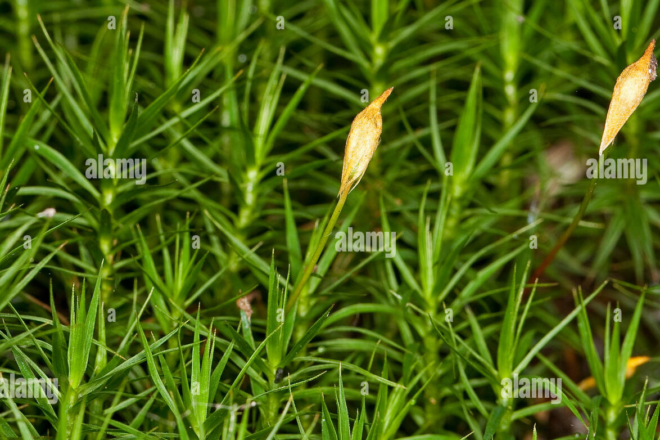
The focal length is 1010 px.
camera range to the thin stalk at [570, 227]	7.3 centimetres
